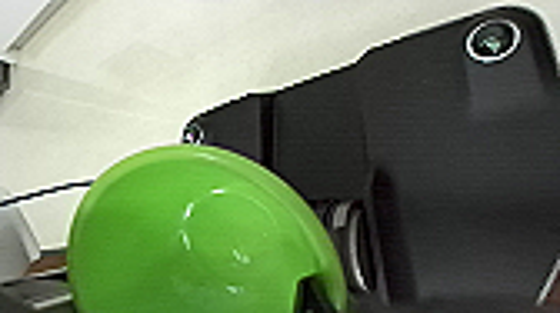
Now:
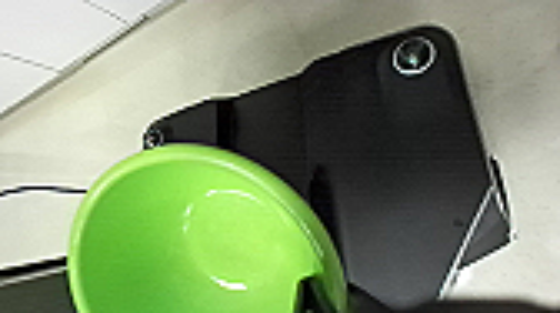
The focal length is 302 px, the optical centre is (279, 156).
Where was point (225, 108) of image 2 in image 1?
[268, 102]
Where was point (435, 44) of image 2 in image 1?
[518, 26]
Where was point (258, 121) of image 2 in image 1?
[304, 116]
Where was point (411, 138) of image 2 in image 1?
[491, 132]
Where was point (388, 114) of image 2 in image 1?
[461, 106]
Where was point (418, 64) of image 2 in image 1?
[498, 50]
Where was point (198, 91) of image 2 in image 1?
[233, 87]
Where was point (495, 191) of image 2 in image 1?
out of view
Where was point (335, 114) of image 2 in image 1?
[397, 107]
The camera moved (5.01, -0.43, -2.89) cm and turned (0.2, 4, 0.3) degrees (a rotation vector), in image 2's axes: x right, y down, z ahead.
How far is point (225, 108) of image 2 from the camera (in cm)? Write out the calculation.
Match in image 1: (268, 102)
Lens distortion: small
With the camera's turn undone = (268, 102) rotated by (-0.2, -4, -0.3) degrees = (247, 103)
Disparity in x = 247 - 225 = 22 px
Pixels from centre = 247 - 279 = -32 px
Depth = (focal length · move right - pixels from centre · move ahead) / disparity = (302 · 5.01 - (-32) · (-2.89)) / 22 = (1513.02 - 92.48) / 22 = 1420.54 / 22 = 64.6 cm
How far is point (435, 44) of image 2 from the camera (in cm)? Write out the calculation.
Match in image 1: (518, 26)
Lens distortion: small
With the camera's turn undone = (518, 26) rotated by (-0.2, -4, -0.3) degrees = (485, 33)
Disparity in x = 485 - 435 = 50 px
Pixels from centre = 485 - 279 = 206 px
Depth = (focal length · move right - pixels from centre · move ahead) / disparity = (302 · 5.01 - 206 · (-2.89)) / 50 = (1513.02 - (-595.34)) / 50 = 2108.36 / 50 = 42.2 cm
